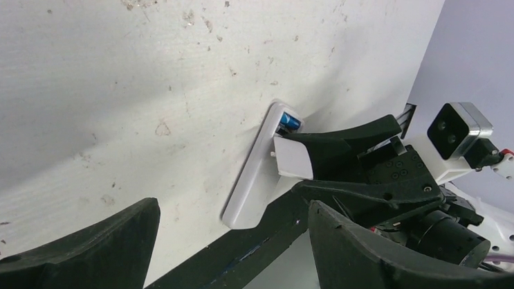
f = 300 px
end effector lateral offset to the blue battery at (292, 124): 5.4 cm to the right.
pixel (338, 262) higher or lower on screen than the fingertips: Lower.
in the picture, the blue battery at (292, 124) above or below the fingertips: Above.
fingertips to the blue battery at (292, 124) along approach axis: 14.9 cm.
